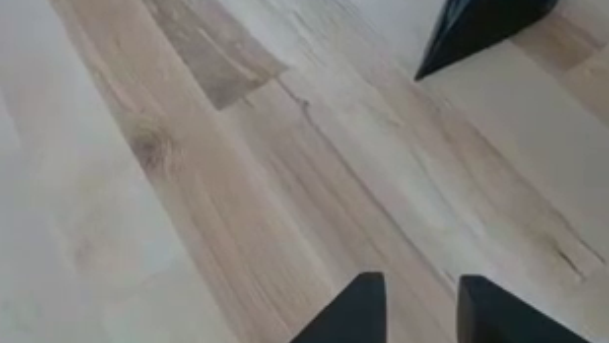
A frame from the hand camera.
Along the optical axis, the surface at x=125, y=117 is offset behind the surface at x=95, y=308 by 2.1 in.
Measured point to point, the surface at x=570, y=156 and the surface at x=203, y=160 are 6.4 in apart.
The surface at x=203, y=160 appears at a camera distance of 11.8 in.
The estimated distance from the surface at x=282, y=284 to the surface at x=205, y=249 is 1.5 in.
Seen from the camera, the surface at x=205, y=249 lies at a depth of 10.8 in.
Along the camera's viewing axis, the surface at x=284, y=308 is 9.9 in out.
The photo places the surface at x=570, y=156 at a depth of 10.3 in.
